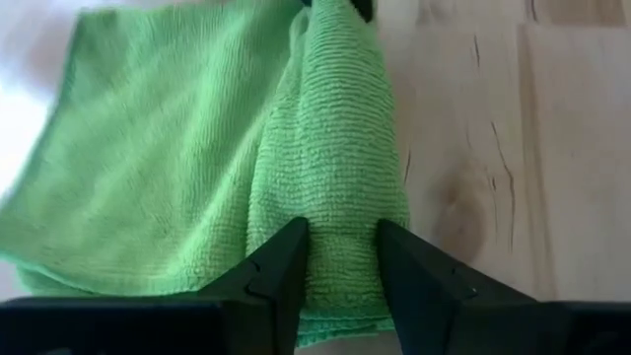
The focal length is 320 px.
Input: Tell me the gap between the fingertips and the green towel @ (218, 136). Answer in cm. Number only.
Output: 7
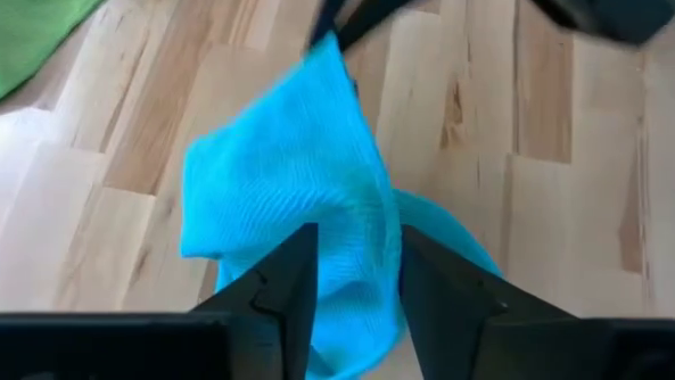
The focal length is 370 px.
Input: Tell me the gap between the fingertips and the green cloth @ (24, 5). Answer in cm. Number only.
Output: 32
